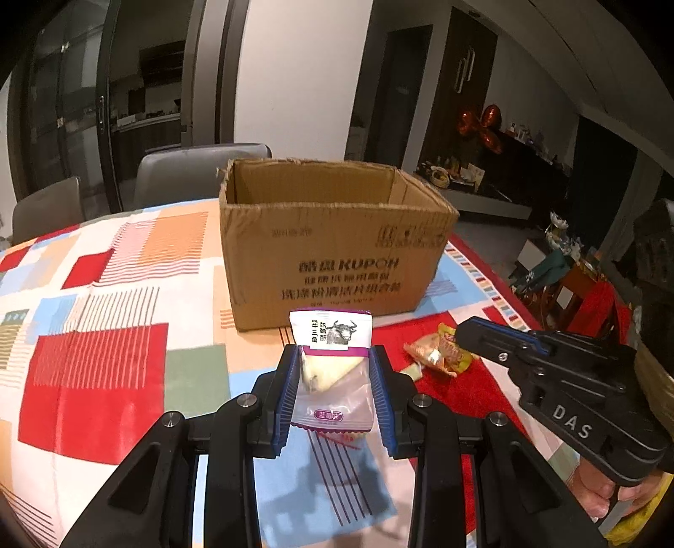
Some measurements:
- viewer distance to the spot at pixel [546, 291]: 0.47 m
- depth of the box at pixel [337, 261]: 0.24 m
